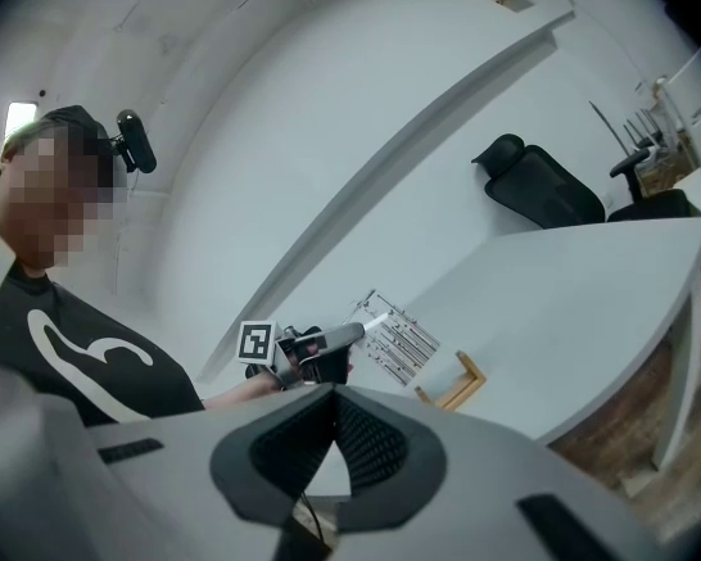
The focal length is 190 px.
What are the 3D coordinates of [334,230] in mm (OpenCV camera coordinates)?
(-94, -296, 1128)

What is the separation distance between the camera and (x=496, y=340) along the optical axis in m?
0.318

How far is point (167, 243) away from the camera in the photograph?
4.902 ft

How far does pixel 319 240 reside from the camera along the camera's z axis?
3.816 feet

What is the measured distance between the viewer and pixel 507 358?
0.259 m

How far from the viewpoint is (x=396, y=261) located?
1054mm

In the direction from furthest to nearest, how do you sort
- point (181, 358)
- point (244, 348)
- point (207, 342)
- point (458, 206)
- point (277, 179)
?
1. point (181, 358)
2. point (207, 342)
3. point (277, 179)
4. point (458, 206)
5. point (244, 348)

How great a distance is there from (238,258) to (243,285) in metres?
0.189

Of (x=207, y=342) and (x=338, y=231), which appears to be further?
(x=207, y=342)

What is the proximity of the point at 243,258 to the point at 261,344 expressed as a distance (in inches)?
45.48

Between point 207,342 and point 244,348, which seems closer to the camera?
point 244,348

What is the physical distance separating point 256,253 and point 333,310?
614mm

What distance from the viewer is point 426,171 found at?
933 mm

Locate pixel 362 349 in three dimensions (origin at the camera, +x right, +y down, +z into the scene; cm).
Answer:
(1.9, 10.6, 28.6)

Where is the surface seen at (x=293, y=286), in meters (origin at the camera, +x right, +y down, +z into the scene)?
(-0.379, 0.041, 1.258)

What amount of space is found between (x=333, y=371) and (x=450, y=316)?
0.445 m

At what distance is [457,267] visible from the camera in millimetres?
934

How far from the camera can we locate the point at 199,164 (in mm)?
1225

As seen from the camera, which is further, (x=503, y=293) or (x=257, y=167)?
(x=257, y=167)

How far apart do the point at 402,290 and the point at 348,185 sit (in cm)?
63.8

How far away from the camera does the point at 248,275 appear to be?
121.2 centimetres

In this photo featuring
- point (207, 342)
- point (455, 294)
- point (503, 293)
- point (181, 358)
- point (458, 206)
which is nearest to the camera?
point (503, 293)

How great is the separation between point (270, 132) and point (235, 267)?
0.921 metres
